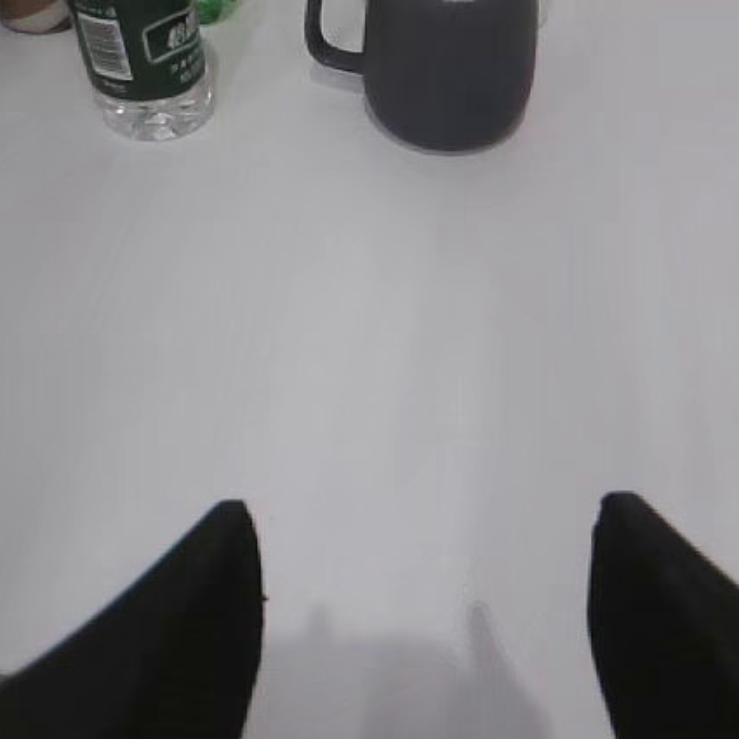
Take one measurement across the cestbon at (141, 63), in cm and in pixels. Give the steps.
True span ≈ 5.6 cm
Edge pixels: (89, 78), (205, 47)
Span in the image = √((205 − 89)² + (78 − 47)²) = 120 px
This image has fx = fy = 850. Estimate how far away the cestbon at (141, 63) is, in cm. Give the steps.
Distance = focal length × true span ÷ span in the image = 850 × 5.6 ÷ 120 = 39.7 cm
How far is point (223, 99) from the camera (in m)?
0.459
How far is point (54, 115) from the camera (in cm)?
44.4
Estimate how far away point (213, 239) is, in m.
0.397
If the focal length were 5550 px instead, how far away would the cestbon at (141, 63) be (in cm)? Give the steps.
Distance = focal length × true span ÷ span in the image = 5550 × 5.6 ÷ 120 = 259.0 cm
